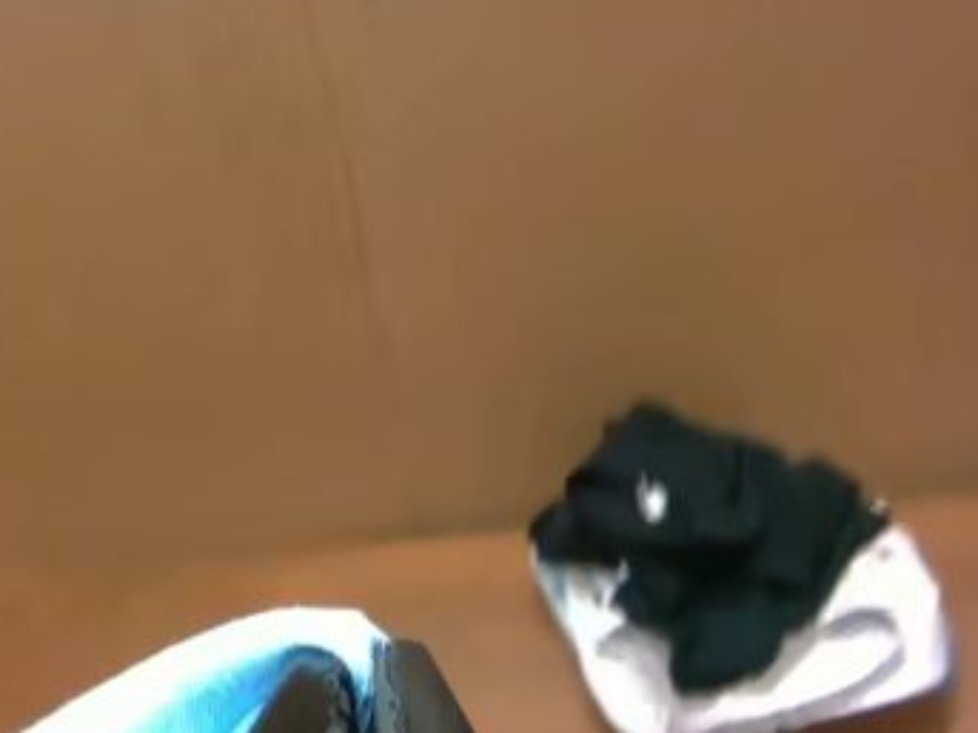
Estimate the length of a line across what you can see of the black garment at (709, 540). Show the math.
True size ≈ 19.4 cm
Endpoints: (596, 451), (809, 619)
Apparent size = √((809 − 596)² + (619 − 451)²) = 271 px
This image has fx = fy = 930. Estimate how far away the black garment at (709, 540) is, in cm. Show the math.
Depth = focal length × true size ÷ apparent size = 930 × 19.4 ÷ 271 = 66.6 cm
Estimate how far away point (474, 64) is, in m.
0.696
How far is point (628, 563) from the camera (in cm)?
70.3
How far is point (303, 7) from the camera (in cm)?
67.9
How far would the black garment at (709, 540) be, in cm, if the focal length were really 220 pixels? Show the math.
Depth = focal length × true size ÷ apparent size = 220 × 19.4 ÷ 271 = 15.7 cm
